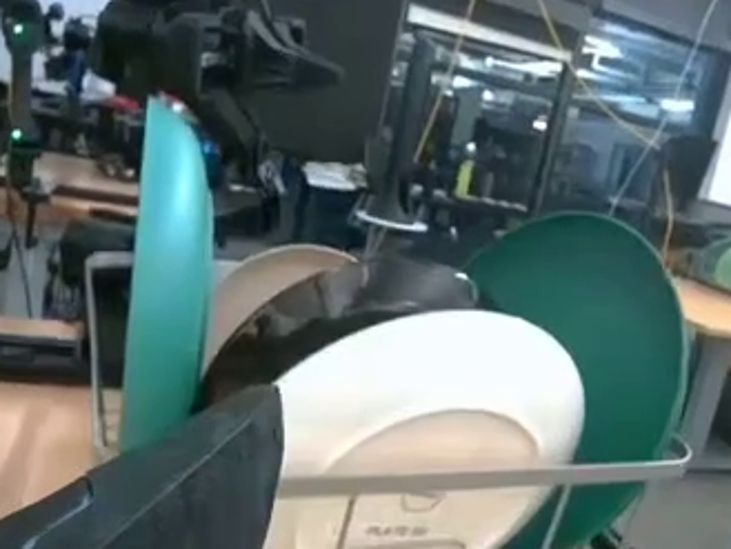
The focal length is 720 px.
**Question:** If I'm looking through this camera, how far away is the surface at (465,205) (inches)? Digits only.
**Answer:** 176.9

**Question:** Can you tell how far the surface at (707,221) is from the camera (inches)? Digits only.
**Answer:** 155.9

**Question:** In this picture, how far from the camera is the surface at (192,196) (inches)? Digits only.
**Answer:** 15.2

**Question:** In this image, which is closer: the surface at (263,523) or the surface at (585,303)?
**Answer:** surface at (263,523)

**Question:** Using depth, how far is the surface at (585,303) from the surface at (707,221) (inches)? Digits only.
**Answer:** 154.7

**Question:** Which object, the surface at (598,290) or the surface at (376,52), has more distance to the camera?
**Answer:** surface at (376,52)

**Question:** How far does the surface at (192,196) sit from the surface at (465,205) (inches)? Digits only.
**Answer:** 164.8

